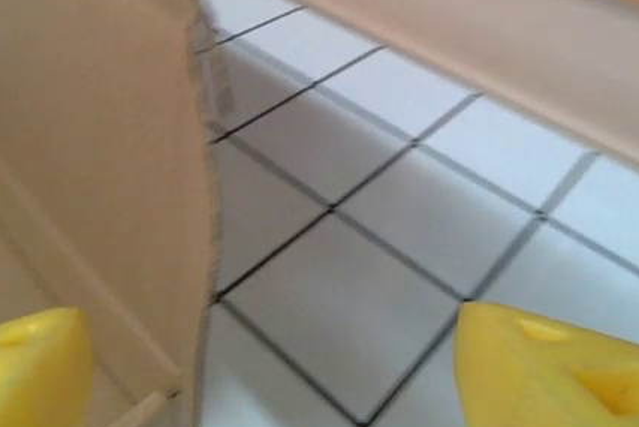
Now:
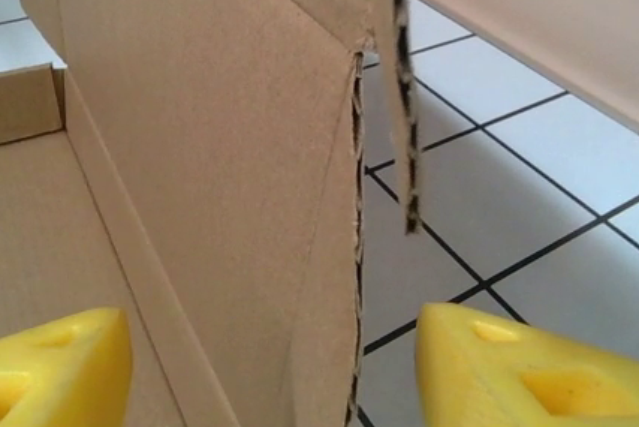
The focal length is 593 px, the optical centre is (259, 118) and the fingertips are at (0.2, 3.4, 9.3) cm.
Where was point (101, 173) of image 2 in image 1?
out of view
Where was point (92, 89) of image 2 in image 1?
out of view
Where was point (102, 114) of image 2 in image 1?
out of view
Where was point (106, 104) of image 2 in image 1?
out of view
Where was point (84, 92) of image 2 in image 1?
out of view
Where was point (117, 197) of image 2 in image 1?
[6, 188]
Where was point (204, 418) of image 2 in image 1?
[121, 351]
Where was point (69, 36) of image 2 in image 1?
out of view
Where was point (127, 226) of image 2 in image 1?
[22, 212]
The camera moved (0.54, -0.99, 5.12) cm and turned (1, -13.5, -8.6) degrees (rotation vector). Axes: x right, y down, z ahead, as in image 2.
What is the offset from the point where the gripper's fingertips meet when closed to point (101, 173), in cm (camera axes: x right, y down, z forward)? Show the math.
Same point in image 1: out of view, so can't triangulate
Depth by eye: about 32.2 cm
Right of the camera = (x - centre x) * depth / focal length = (101 - 259) * 32.2 / 593 = -8.6 cm
Down from the camera = (y - centre y) * depth / focal length = (173 - 118) * 32.2 / 593 = 3.0 cm
From the fingertips = (right, down, depth) - fingertips = (-8.6, 3.0, 32.2) - (0.2, 3.4, 9.3) = (-8.8, -0.4, 22.9) cm
Would closing now pinch that exact spot? no
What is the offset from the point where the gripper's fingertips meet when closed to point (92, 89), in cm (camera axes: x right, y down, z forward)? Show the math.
Same point in image 1: out of view, so can't triangulate
Depth by eye: about 29.5 cm
Right of the camera = (x - centre x) * depth / focal length = (92 - 259) * 29.5 / 593 = -8.3 cm
Down from the camera = (y - centre y) * depth / focal length = (89 - 118) * 29.5 / 593 = -1.4 cm
From the fingertips = (right, down, depth) - fingertips = (-8.3, -1.4, 29.5) - (0.2, 3.4, 9.3) = (-8.5, -4.8, 20.2) cm
Would closing now pinch that exact spot? no
